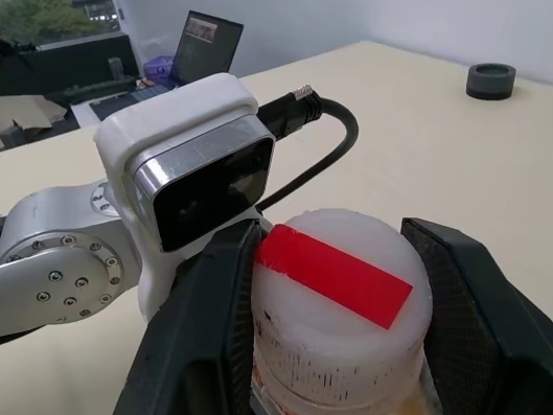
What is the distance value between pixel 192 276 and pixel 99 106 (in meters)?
1.023

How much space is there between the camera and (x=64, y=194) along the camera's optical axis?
19.7 centimetres

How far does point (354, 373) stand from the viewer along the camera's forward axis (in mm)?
76

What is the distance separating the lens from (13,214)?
19.5cm

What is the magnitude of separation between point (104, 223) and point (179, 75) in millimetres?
970

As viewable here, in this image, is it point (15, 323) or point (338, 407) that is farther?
point (15, 323)

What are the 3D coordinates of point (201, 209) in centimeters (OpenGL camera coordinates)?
(-2.3, 0.0, -12.9)

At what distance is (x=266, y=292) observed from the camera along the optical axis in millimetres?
86

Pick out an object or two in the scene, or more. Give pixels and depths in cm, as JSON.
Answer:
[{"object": "cap", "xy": [339, 302], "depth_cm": 8.0}]

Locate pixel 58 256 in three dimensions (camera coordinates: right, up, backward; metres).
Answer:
(-0.094, -0.021, -0.180)

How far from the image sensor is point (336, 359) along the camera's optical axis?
75 millimetres

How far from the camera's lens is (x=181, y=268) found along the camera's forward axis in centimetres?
14.6

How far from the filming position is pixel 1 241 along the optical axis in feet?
0.613

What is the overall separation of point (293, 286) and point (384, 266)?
0.019 meters

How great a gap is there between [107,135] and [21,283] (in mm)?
103

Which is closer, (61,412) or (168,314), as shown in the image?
(168,314)

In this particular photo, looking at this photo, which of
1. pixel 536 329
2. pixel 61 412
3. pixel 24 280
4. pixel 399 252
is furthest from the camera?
pixel 61 412

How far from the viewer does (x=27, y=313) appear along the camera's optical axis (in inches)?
7.39
